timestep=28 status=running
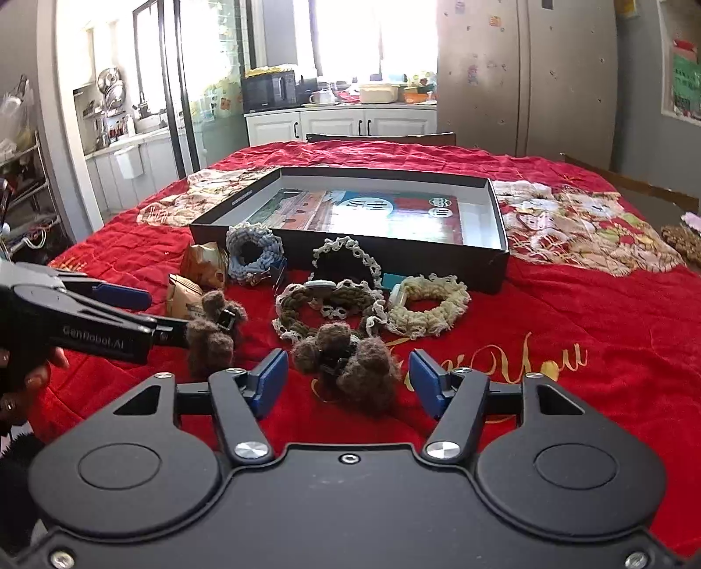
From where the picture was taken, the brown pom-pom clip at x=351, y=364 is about 16.0 cm away.
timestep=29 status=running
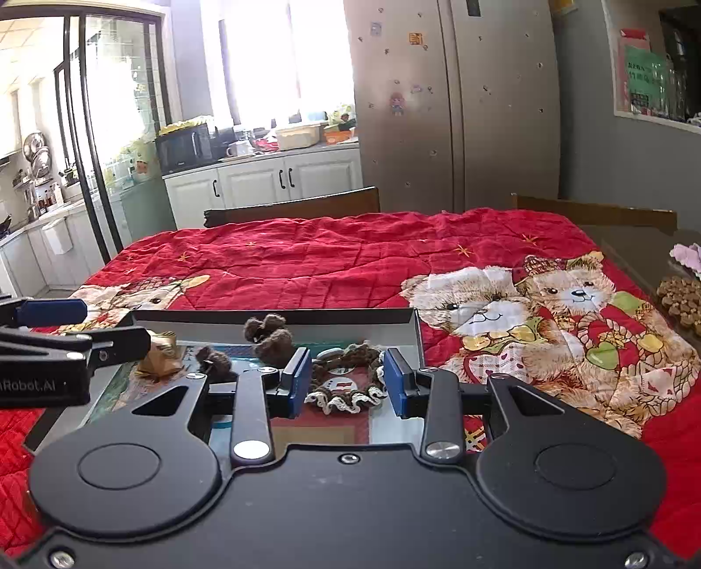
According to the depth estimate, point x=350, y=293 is 38.3 cm from the camera.
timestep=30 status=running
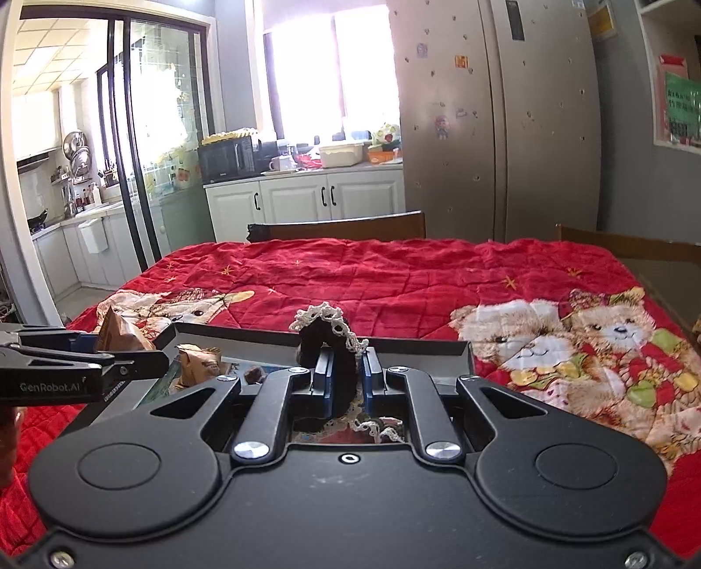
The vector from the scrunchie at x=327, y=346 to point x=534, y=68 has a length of 143.4 cm.
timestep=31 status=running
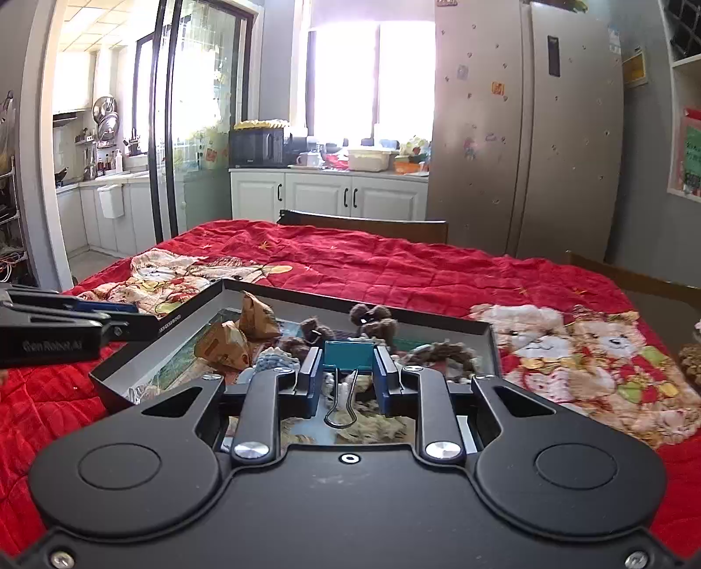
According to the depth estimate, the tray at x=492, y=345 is 28.1 cm from the camera.
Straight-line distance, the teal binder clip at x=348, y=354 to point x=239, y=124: 229.9 cm.
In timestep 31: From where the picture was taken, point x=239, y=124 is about 197.9 cm away.
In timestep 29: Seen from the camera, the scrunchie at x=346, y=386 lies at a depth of 25.0 cm.
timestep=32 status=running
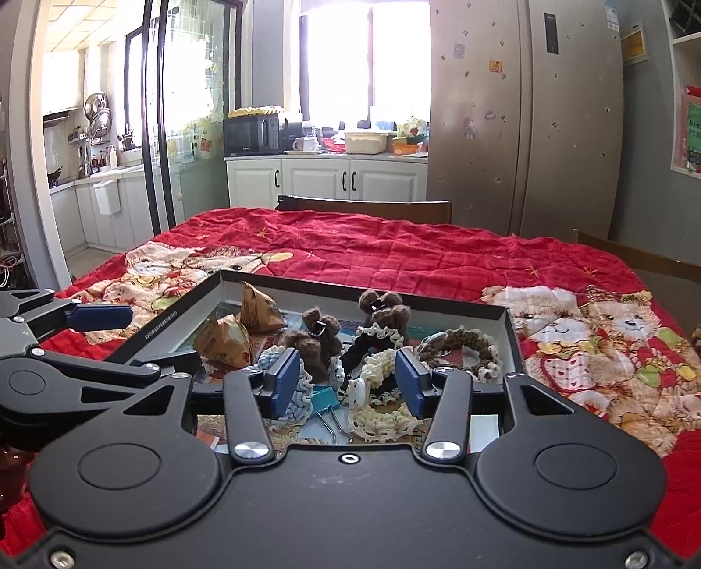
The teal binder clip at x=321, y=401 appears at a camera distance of 22.5 cm.
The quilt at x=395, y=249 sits 51.0 cm from the camera.
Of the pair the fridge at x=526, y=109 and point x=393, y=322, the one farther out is the fridge at x=526, y=109.
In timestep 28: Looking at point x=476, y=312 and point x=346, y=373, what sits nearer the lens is point x=346, y=373.
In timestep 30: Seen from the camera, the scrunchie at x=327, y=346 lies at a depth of 14.2 cm.
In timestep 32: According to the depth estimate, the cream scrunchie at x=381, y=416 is 20.7 cm from the camera.
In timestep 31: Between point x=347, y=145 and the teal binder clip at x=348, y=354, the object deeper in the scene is point x=347, y=145.
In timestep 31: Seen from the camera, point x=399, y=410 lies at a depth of 9.4 cm.
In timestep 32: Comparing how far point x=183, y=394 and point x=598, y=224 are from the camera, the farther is point x=598, y=224.
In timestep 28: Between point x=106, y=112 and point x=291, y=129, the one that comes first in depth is point x=291, y=129.
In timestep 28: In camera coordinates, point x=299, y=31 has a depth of 190.7 cm.
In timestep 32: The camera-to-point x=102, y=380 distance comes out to 10.8 cm.
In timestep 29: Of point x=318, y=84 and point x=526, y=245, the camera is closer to point x=526, y=245.
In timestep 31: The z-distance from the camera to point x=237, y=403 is 8.3 cm.
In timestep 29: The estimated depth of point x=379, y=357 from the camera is 25.8 cm.
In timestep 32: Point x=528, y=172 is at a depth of 118.7 cm.
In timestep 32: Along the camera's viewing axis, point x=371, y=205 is 83.6 cm out.
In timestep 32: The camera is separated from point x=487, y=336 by 27.2 cm.
